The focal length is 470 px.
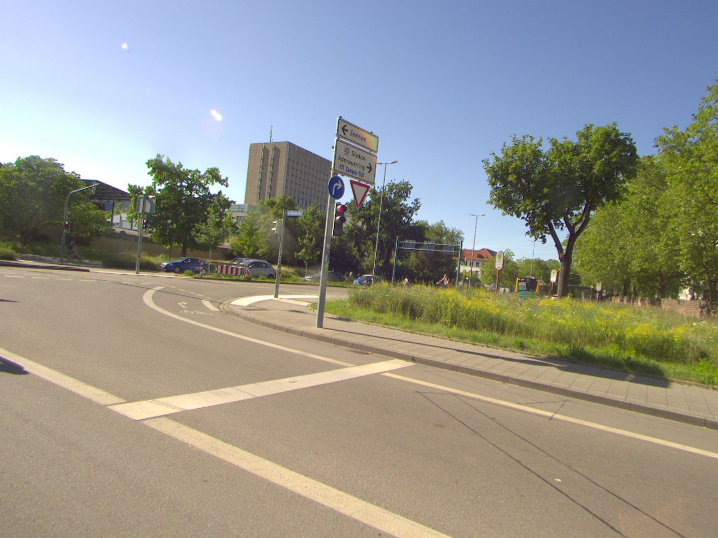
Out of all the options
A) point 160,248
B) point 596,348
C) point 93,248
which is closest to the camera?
point 596,348

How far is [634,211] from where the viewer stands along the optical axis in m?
37.8

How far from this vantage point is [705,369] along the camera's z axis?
9.85 meters

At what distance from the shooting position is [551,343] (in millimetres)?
12230

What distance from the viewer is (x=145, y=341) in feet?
27.3

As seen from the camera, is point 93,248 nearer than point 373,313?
No

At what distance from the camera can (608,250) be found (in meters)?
51.7

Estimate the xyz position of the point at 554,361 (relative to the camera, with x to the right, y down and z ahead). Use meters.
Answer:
(4.59, 2.09, 10.76)

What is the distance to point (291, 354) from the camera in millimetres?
8757

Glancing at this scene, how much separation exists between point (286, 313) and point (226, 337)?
4.90 meters

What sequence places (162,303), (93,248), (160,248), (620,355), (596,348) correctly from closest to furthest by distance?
(620,355) → (596,348) → (162,303) → (93,248) → (160,248)

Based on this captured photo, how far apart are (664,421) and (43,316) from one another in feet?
37.6

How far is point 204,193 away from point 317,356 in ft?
173

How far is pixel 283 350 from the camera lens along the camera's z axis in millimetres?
9211

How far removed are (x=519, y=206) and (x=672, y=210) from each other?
51.9 ft

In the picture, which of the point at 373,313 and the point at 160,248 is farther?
the point at 160,248

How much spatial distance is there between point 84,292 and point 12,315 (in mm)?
5808

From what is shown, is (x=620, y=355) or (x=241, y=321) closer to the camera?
(x=620, y=355)

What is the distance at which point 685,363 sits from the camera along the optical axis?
10.8 m

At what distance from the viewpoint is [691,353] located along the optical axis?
10900 millimetres

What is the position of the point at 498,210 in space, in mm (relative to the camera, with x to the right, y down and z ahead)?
(8185, -3292, 27257)

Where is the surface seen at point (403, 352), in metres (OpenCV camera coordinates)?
(0.97, 1.73, 9.93)

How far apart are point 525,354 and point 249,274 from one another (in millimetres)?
25195
